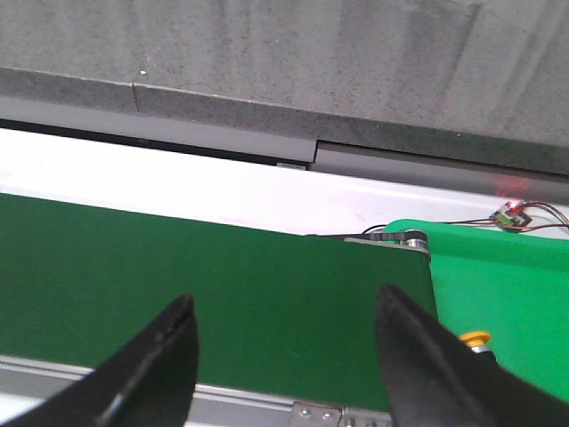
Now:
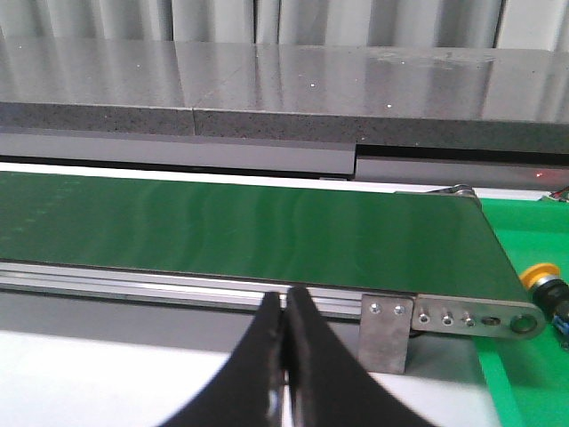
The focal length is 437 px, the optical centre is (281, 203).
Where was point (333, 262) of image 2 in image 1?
[270, 356]
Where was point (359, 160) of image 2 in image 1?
[320, 151]
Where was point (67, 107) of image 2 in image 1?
out of view
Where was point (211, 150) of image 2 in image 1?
[157, 127]
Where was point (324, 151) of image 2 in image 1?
[282, 140]
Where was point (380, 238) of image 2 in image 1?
[321, 317]
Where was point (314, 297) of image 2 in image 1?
[246, 401]
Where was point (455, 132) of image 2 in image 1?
[423, 139]
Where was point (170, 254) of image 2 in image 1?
[97, 341]
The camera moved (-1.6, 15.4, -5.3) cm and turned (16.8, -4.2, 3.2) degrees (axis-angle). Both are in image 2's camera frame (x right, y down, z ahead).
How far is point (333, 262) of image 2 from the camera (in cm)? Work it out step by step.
Same point in image 1: (270, 356)
Lens distortion: small
With the camera's turn undone = (270, 356) rotated by (-16.8, 4.2, -3.2) degrees = (317, 522)
Parallax in y = 522 - 262 = 260 px
Pixels from centre = 522 - 203 = 319 px
Depth = (focal length * move down - pixels from centre * move ahead) / parallax = (437 * 15.4 - 319 * (-5.3)) / 260 = (6729.8 - (-1690.7)) / 260 = 8420.5 / 260 = 32.4 cm
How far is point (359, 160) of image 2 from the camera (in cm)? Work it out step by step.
Same point in image 1: (320, 151)
Lens distortion: small
With the camera's turn undone = (320, 151) rotated by (-16.8, 4.2, -3.2) degrees = (354, 277)
Parallax in y = 277 - 160 = 117 px
Pixels from centre = 277 - 203 = 74 px
Depth = (focal length * move down - pixels from centre * move ahead) / parallax = (437 * 15.4 - 74 * (-5.3)) / 117 = (6729.8 - (-392.2)) / 117 = 7122 / 117 = 60.9 cm
